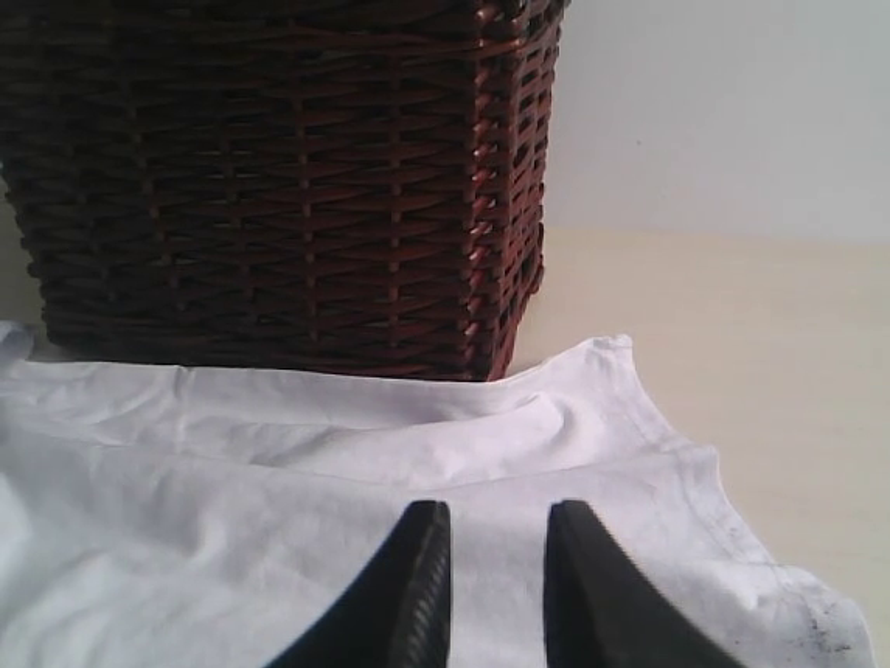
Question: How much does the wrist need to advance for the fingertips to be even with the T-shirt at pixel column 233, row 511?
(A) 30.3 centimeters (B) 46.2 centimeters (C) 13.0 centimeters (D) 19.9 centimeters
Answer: D

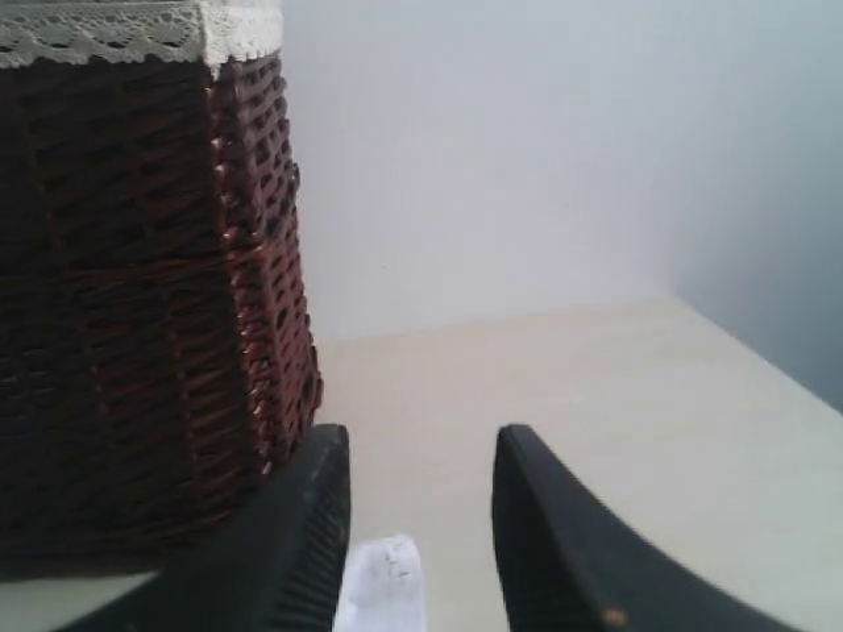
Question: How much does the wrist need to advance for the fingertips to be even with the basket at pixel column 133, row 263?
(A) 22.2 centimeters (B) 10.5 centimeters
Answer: A

